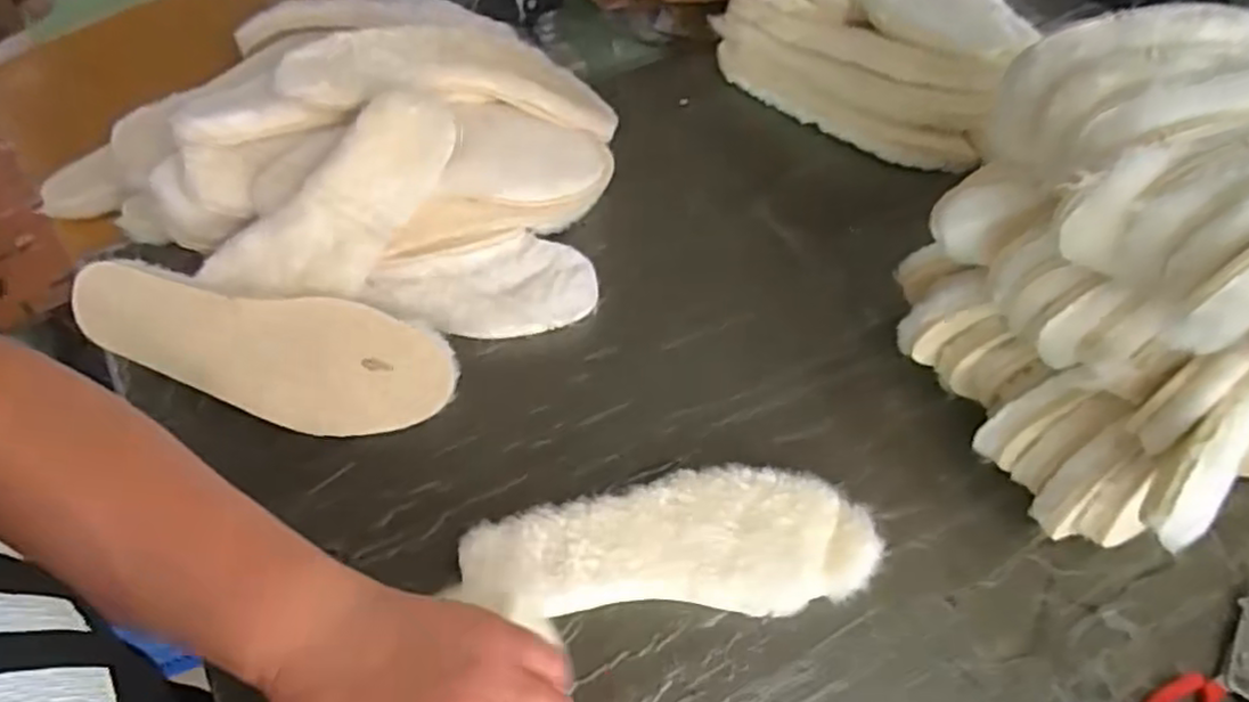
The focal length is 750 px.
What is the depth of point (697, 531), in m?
0.50
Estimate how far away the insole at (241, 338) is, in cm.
54.2
